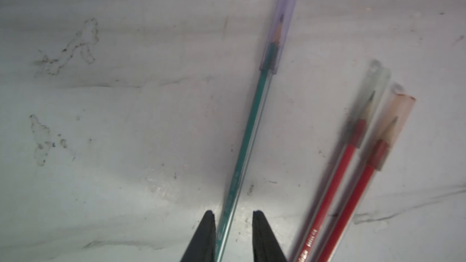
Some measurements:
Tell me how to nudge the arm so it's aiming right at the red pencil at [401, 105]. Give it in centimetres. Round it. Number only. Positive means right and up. +11, +4
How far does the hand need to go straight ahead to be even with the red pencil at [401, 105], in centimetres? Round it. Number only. 5
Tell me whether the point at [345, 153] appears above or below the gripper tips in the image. above
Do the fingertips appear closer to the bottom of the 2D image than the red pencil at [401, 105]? yes
